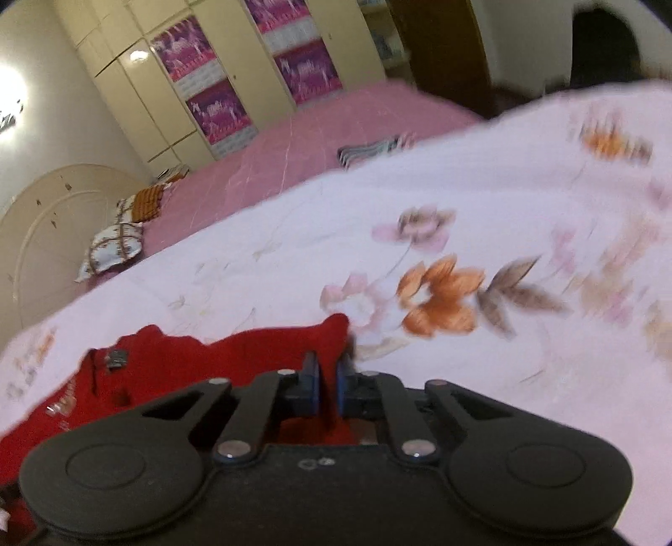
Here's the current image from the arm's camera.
The z-distance from the camera to the spot at 470,92 is 2.40 meters.
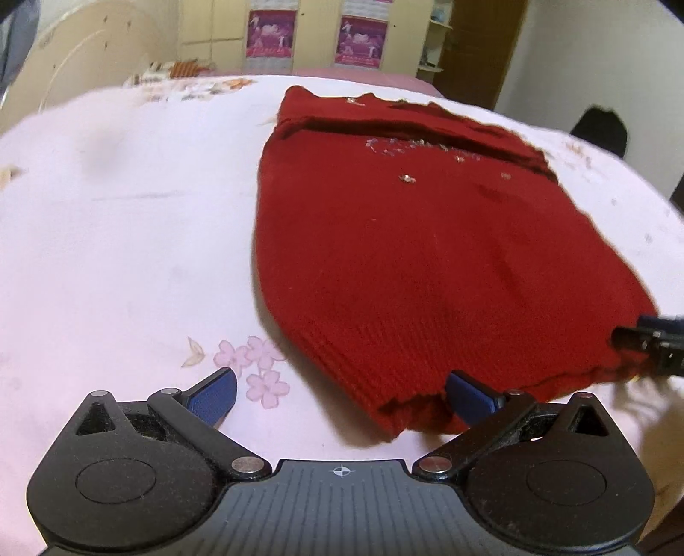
The z-distance from the camera to the spot at 490,63 is 2.49 meters.
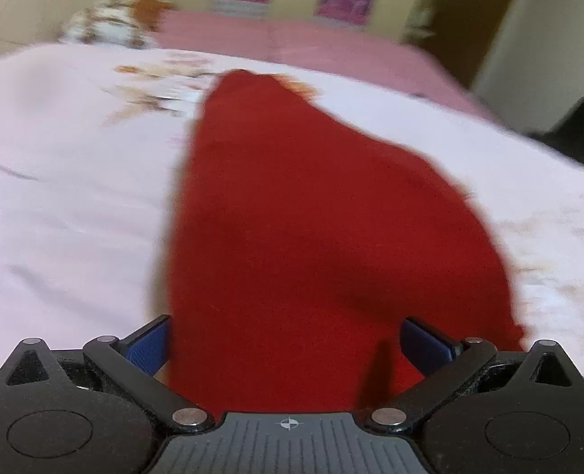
The z-distance from the camera to the spot at 385,26 is 2.17 meters.
